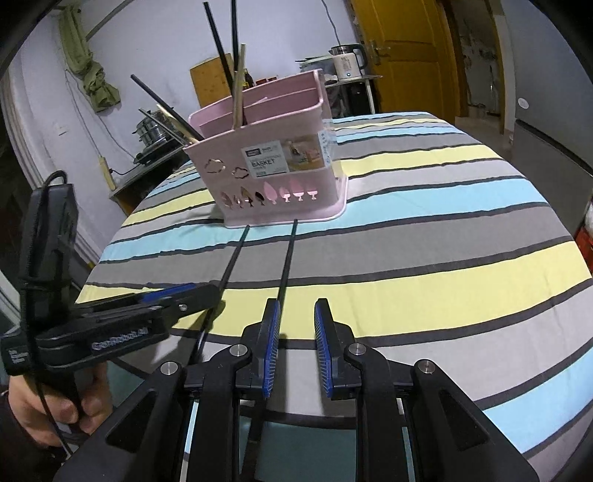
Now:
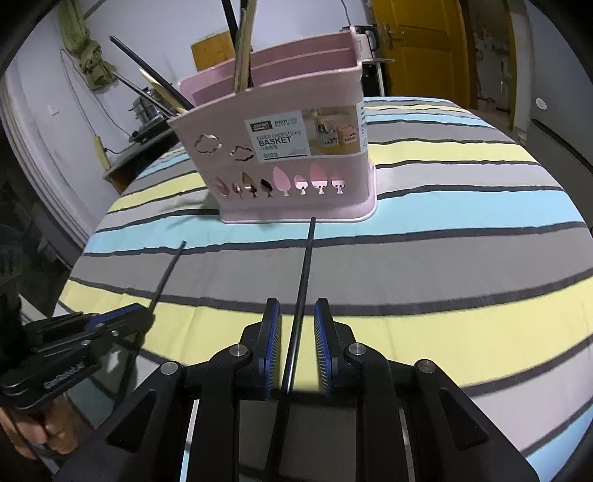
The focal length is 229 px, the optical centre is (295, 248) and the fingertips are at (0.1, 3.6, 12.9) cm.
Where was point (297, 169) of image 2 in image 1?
[281, 183]
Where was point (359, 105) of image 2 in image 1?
[320, 133]
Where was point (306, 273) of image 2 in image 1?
[289, 258]
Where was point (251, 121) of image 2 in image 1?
[245, 148]
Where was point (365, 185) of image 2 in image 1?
[334, 192]
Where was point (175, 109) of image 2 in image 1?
[188, 139]
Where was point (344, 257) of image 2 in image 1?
[318, 245]
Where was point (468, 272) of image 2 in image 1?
[416, 249]
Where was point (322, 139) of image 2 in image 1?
[296, 159]
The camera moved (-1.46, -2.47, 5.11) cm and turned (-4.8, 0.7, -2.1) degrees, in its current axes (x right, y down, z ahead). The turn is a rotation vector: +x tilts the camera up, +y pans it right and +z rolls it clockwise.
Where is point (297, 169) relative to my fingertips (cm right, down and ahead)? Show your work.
In image 1: (281, 183)
Lens distortion: too large to triangulate
Depth ≈ 15.1 cm
Right of the camera ≈ 0.2 cm
Down from the camera ≈ -5.4 cm
Offset = (right, down, depth) - fingertips = (0.2, -5.4, 15.1) - (0.1, 3.6, 12.9) = (0.1, -9.0, 2.2) cm
Is that point where the fingertips would close? no
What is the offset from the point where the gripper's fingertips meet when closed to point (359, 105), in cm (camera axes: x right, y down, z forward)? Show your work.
In image 1: (320, 133)
Lens distortion: too large to triangulate
Depth ≈ 10.9 cm
Right of the camera ≈ 3.7 cm
Down from the camera ≈ -8.2 cm
Offset = (right, down, depth) - fingertips = (3.7, -8.2, 10.9) - (0.1, 3.6, 12.9) = (3.6, -11.8, -2.0) cm
Is that point where the fingertips would close? no
